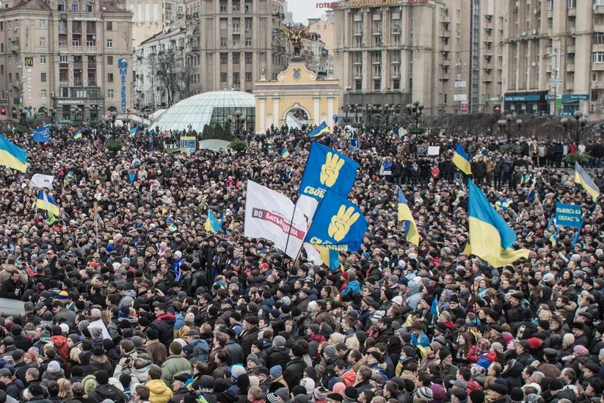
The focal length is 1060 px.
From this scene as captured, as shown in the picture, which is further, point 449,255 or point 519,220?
point 519,220

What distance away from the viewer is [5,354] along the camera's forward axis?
11943 millimetres

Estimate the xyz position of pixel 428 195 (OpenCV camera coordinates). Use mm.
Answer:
(3589, -147, 31270)

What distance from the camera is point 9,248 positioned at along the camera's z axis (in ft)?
75.6

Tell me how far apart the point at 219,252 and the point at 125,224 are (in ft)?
19.9

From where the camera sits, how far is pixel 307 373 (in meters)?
11.7

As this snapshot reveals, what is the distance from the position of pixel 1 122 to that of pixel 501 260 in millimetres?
62864

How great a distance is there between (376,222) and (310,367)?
46.0ft

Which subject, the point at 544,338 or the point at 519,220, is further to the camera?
the point at 519,220

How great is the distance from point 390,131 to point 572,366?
49.9m

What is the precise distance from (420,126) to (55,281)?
48077 millimetres

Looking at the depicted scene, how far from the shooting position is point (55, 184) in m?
34.7

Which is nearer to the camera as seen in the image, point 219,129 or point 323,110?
point 219,129

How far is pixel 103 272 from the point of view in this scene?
64.8ft

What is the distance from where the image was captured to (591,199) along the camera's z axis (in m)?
28.0

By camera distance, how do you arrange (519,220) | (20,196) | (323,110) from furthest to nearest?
(323,110) → (20,196) → (519,220)

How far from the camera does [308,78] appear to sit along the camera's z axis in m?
74.2

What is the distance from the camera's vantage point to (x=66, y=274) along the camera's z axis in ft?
65.4

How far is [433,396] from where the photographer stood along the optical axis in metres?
9.86

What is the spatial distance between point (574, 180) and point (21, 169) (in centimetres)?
1546

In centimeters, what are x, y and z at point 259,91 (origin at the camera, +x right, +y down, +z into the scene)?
(-303, -764, 7447)

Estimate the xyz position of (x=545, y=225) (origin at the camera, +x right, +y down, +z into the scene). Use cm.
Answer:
(548, 58, 2493)

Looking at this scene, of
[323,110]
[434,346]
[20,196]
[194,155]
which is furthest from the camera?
[323,110]
